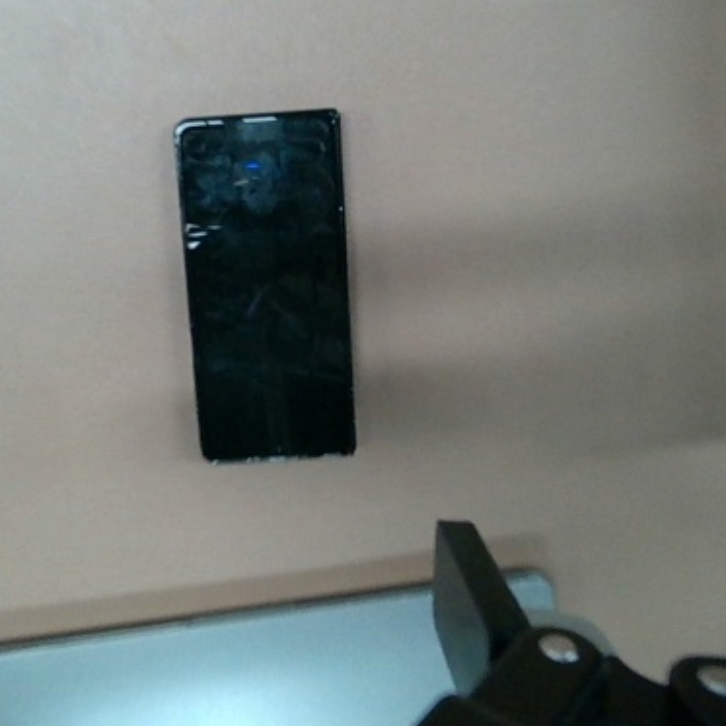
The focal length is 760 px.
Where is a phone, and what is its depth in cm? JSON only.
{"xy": [257, 174], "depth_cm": 32.5}
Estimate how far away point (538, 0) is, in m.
0.325
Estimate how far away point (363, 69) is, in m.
0.327
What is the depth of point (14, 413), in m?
0.350
